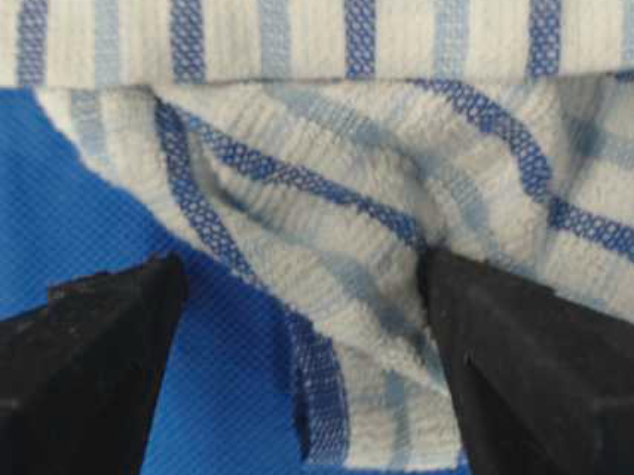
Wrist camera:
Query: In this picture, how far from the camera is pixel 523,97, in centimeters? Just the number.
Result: 13.8
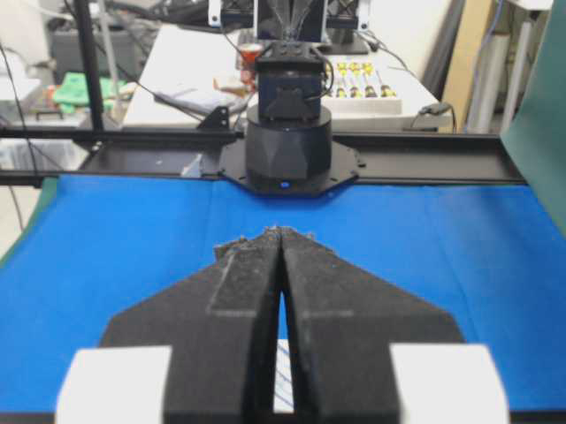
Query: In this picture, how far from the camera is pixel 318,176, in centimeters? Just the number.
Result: 78.8
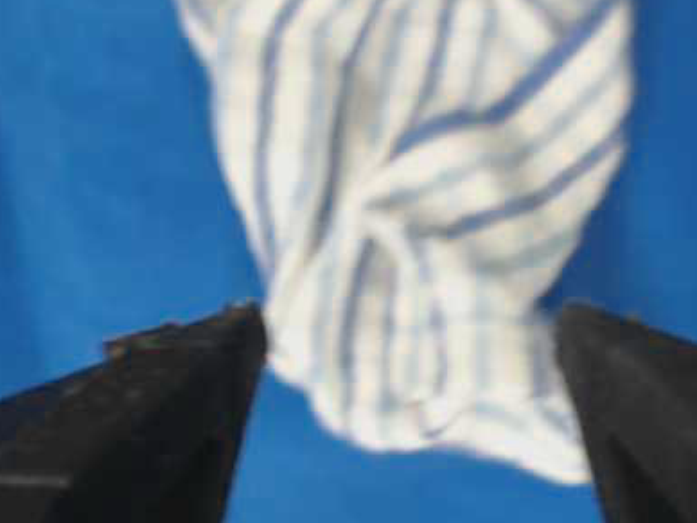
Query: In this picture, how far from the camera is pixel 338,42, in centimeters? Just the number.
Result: 33.0
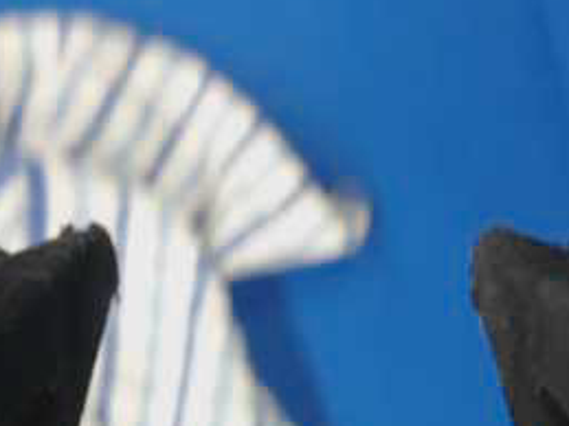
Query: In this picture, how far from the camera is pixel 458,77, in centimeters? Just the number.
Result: 50.9
